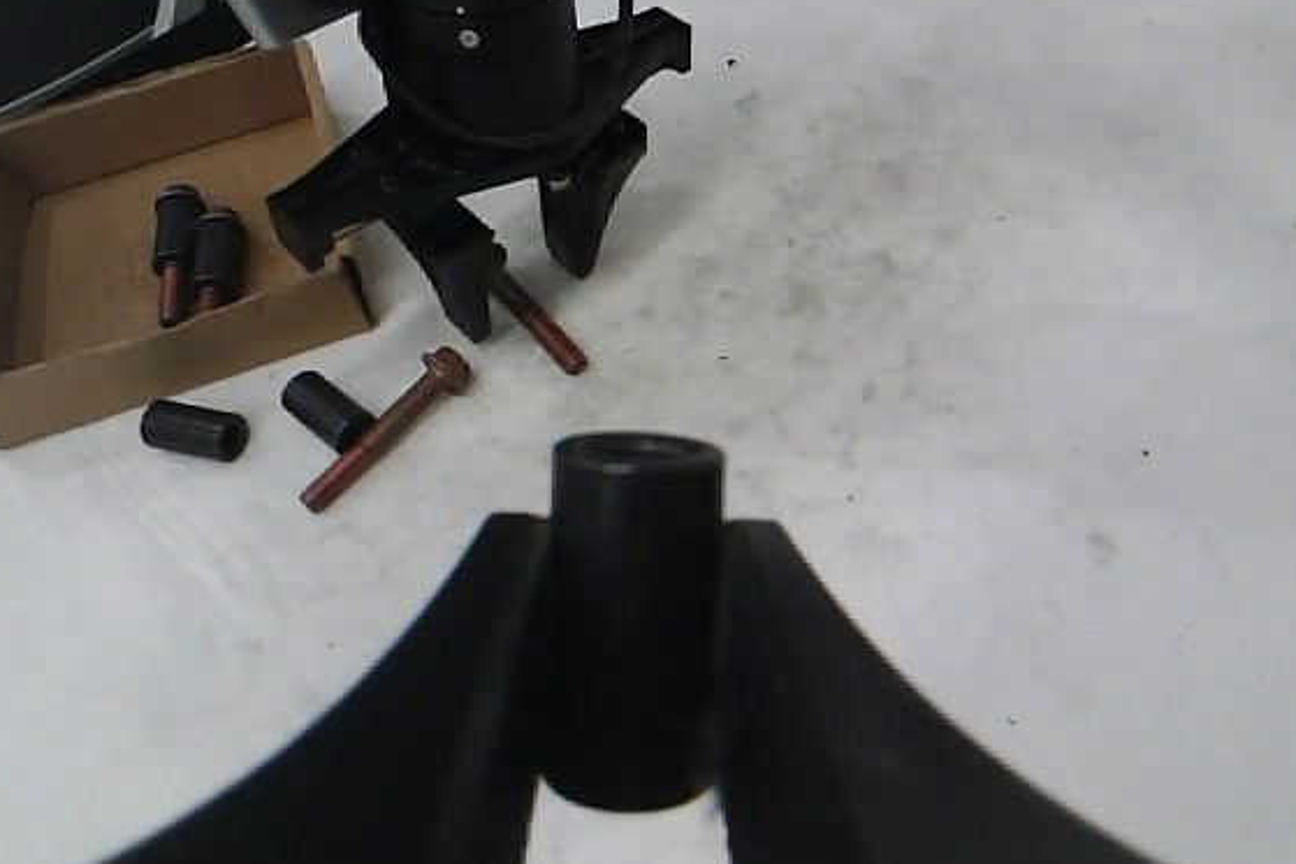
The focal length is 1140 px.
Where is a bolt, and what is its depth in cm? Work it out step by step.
Location: (448, 374)
Edges: (309, 508), (460, 357)
Size in pixels = √((460 − 309)² + (508 − 357)²) = 214 px
Physical size ≈ 7.3 cm
Depth = focal length × physical size / size in pixels = 1140 × 7.3 / 214 = 38.9 cm
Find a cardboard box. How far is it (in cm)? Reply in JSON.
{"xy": [56, 276], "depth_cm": 49.6}
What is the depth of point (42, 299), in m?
0.487
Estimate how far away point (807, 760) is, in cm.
7.3
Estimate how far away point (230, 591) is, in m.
0.381
